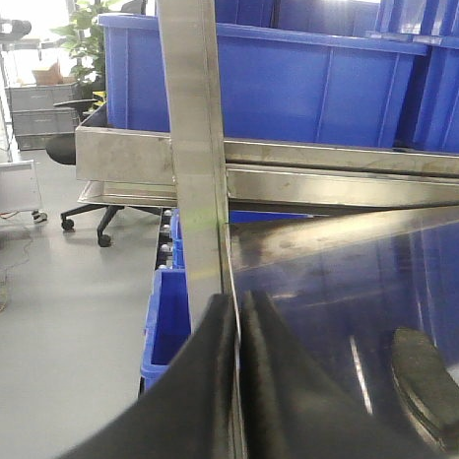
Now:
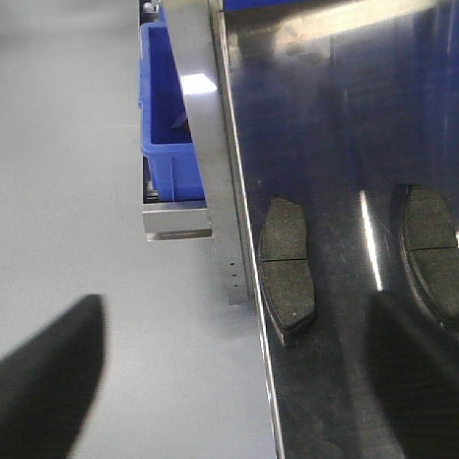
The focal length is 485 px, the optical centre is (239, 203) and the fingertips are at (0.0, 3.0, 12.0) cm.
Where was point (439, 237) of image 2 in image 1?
[426, 363]
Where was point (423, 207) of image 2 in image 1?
[407, 341]
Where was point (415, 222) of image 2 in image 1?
[401, 352]
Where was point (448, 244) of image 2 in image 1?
[435, 368]
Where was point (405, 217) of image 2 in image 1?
[392, 351]
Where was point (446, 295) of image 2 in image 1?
[439, 408]
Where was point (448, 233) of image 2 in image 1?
[434, 360]
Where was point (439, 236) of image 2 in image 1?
[426, 362]
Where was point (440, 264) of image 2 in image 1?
[430, 383]
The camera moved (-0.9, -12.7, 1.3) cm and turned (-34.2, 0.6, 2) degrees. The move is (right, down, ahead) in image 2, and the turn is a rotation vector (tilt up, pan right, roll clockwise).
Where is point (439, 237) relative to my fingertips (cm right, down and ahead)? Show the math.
In image 1: (426, 363)
Lens distortion: small
Without the rotation = (426, 363) rotated by (34.2, -0.6, -2) degrees = (419, 58)
Shift in y = 58 - 237 = -179 px
Pixels from centre = 58 - 203 = -145 px
Depth = (focal length * move down - pixels from centre * move ahead) / shift = (485 * (-12.7) - (-145) * 1.3) / (-179) = (-6159.5 - (-188.5)) / (-179) = -5971 / (-179) = 33.4 cm
Right of the camera = (x - centre x) * depth / focal length = (439 - 239) * 33.4 / 485 = 13.8 cm
Down from the camera = (y - centre y) * depth / focal length = (237 - 203) * 33.4 / 485 = 2.3 cm
Offset = (right, down, depth) - fingertips = (13.8, 2.3, 33.4) - (0.0, 3.0, 12.0) = (13.8, -0.7, 21.4) cm
Between the fingers? no
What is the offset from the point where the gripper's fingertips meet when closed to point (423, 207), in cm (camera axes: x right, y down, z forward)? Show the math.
In image 1: (407, 341)
Lens distortion: small
Without the rotation = (407, 341) rotated by (34.2, -0.6, -2) degrees = (403, 36)
Shift in y = 36 - 207 = -171 px
Pixels from centre = 36 - 203 = -167 px
Depth = (focal length * move down - pixels from centre * move ahead) / shift = (485 * (-12.7) - (-167) * 1.3) / (-171) = (-6159.5 - (-217.1)) / (-171) = -5942.4 / (-171) = 34.8 cm
Right of the camera = (x - centre x) * depth / focal length = (423 - 239) * 34.8 / 485 = 13.2 cm
Down from the camera = (y - centre y) * depth / focal length = (207 - 203) * 34.8 / 485 = 0.3 cm
Offset = (right, down, depth) - fingertips = (13.2, 0.3, 34.8) - (0.0, 3.0, 12.0) = (13.2, -2.7, 22.8) cm
Between the fingers? no
